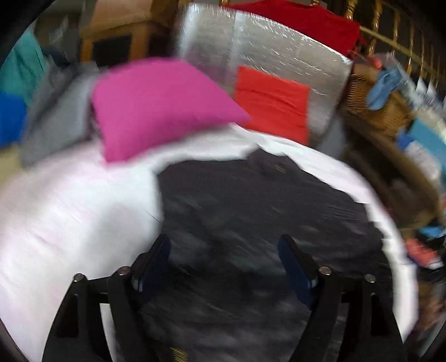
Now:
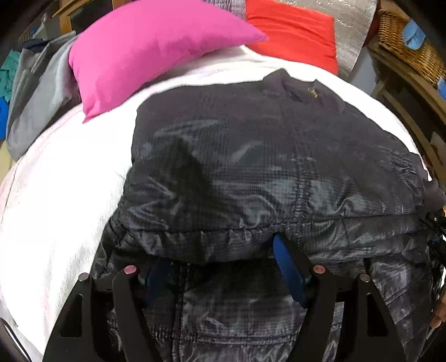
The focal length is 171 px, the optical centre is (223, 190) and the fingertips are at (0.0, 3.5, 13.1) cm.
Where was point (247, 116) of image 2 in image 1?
[233, 194]
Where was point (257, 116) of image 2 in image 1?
[240, 193]
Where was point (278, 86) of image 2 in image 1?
[256, 164]
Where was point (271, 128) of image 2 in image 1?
[249, 203]
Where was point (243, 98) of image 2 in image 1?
[231, 176]
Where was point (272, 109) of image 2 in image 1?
[250, 186]
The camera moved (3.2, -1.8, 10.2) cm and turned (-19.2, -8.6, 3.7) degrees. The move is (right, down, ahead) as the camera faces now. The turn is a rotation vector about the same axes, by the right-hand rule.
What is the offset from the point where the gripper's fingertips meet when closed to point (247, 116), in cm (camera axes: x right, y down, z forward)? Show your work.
Match in image 1: (233, 194)
Lens distortion: too large to triangulate
Estimated depth ≈ 14.8 cm
Right of the camera ≈ 2.3 cm
Down from the camera ≈ -6.8 cm
From the fingertips = (right, down, depth) - fingertips = (2.3, -6.8, 14.8) - (0.0, 3.5, 13.1) = (2.3, -10.3, 1.7) cm
Between the fingers? no
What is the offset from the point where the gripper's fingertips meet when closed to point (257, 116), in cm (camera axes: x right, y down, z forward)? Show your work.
Match in image 1: (240, 193)
Lens distortion: too large to triangulate
Estimated depth ≈ 14.9 cm
Right of the camera ≈ 3.2 cm
Down from the camera ≈ -7.0 cm
From the fingertips = (right, down, depth) - fingertips = (3.2, -7.0, 14.9) - (0.0, 3.5, 13.1) = (3.2, -10.5, 1.8) cm
Between the fingers? no
